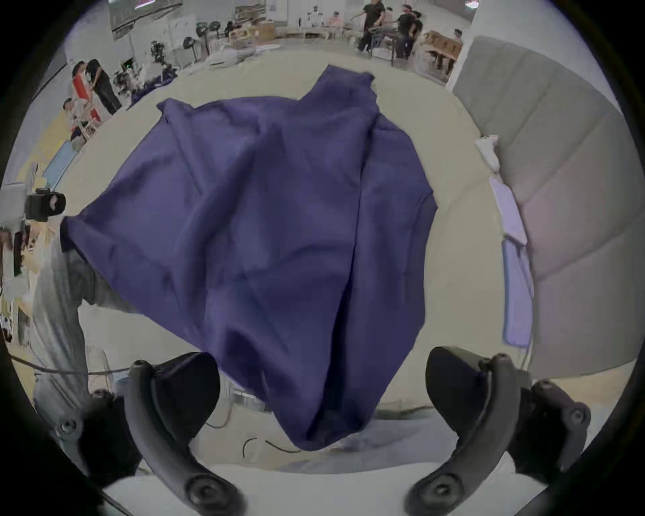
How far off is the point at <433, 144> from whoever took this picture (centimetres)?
~27.9 centimetres
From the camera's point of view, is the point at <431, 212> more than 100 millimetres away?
yes
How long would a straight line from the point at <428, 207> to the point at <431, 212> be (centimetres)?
~0.7 centimetres
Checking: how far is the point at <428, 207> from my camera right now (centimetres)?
~22.0 centimetres
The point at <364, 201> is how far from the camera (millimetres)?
~245 millimetres
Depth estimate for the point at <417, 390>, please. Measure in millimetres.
~154 millimetres
